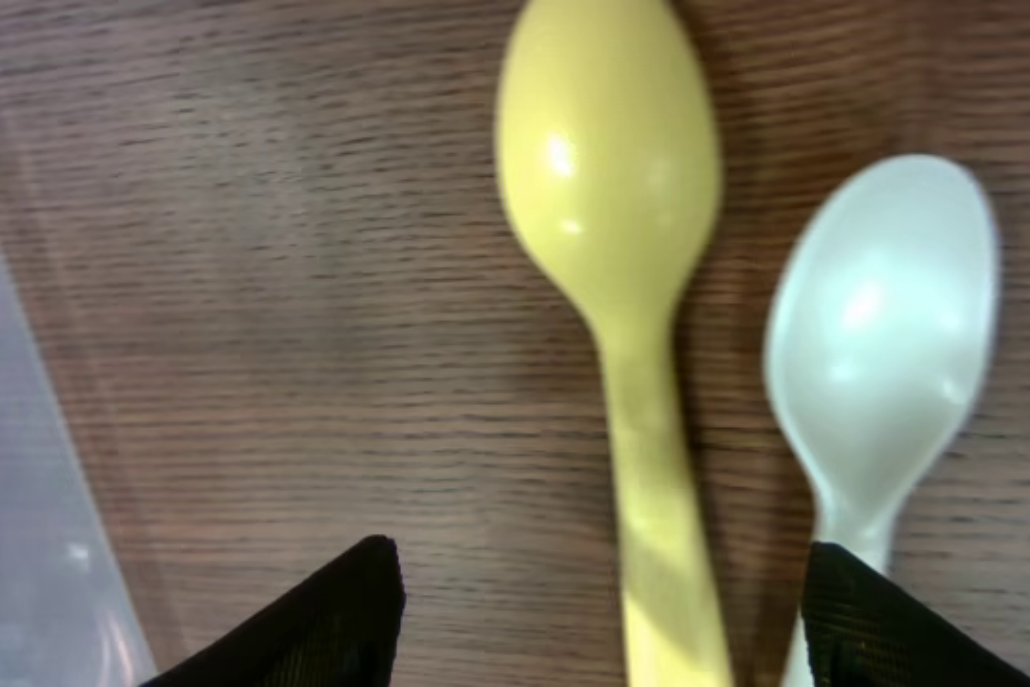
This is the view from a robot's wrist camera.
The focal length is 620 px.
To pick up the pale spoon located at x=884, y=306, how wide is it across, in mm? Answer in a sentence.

A gripper closing on the pale spoon located at x=884, y=306 needs an opening of about 34 mm.

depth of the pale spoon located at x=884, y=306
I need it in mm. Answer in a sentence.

Relative to the camera, the pale spoon located at x=884, y=306 sits at a depth of 94 mm.

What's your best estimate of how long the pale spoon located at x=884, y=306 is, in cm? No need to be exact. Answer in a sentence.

Judging from the image, the pale spoon located at x=884, y=306 is about 6 cm long.

